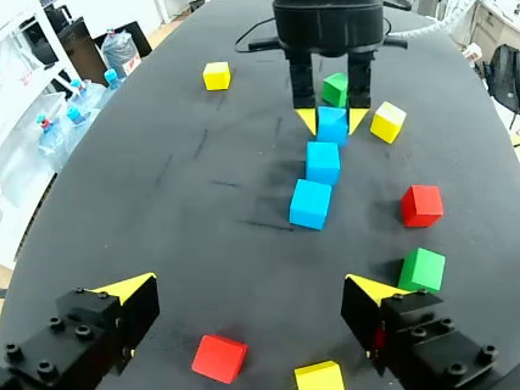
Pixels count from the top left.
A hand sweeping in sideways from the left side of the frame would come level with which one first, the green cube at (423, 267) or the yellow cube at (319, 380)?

the yellow cube

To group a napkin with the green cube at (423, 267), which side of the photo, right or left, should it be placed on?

right

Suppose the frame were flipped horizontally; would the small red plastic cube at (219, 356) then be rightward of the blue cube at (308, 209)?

yes

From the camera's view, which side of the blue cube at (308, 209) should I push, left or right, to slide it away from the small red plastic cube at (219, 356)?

left

